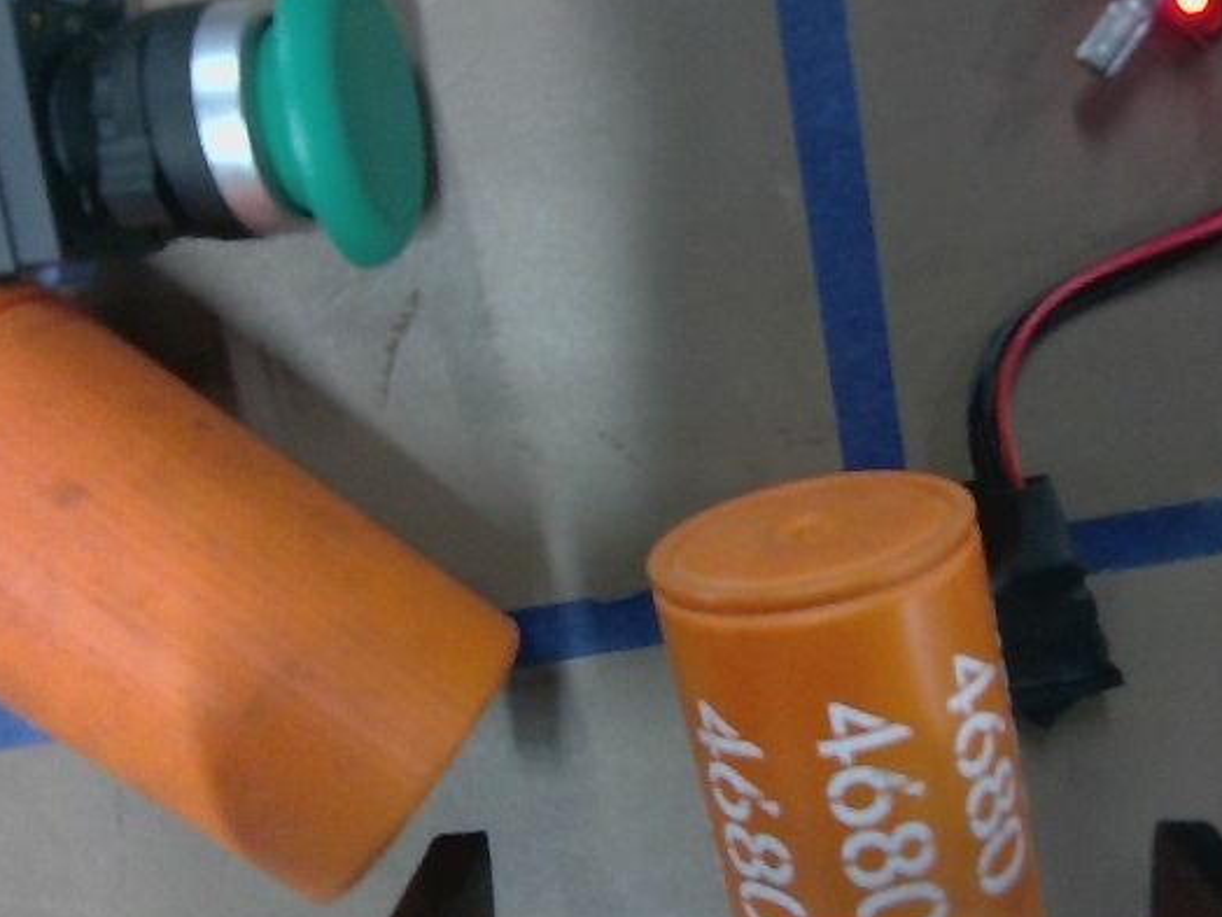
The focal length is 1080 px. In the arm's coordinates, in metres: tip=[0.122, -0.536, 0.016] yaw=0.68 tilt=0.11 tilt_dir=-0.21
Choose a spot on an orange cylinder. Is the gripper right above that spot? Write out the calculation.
Orange cylinder: at (824, 605)
Where the gripper would land: (813, 851)
Gap right in the picture ≈ -0.001 m
Gap up in the picture ≈ 0.046 m
Picture right, in the arm's axes = (cos(yaw), sin(yaw)) = (cos(0.68), sin(0.68)) = (0.778, 0.629)
Picture up, in the arm's axes = (-sin(yaw), cos(yaw)) = (-0.629, 0.778)
Move = gap right × picture right + gap up × picture up = -0.001 × (0.778, 0.629) + 0.046 × (-0.629, 0.778) = (-0.030, 0.035) m
Target = tip + move = (0.122, -0.536) + (-0.030, 0.035) = (0.092, -0.501) m
Distance to move = √((-0.030)² + 0.035²) = 0.046 m
Lined up (within 0.02 m)? 0.046 ≥ 0.02, so no
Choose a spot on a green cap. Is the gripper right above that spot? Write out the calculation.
Green cap: at (336, 120)
Where the gripper would land: (813, 851)
Gap right in the picture ≈ -0.057 m
Gap up in the picture ≈ 0.104 m
Picture right, in the arm's axes = (cos(yaw), sin(yaw)) = (cos(0.68), sin(0.68)) = (0.778, 0.629)
Picture up, in the arm's axes = (-sin(yaw), cos(yaw)) = (-0.629, 0.778)
Move = gap right × picture right + gap up × picture up = -0.057 × (0.778, 0.629) + 0.104 × (-0.629, 0.778) = (-0.110, 0.045) m
Target = tip + move = (0.122, -0.536) + (-0.110, 0.045) = (0.012, -0.491) m
Distance to move = √((-0.110)² + 0.045²) = 0.119 m
Lined up (within 0.02 m)? 0.119 ≥ 0.02, so no
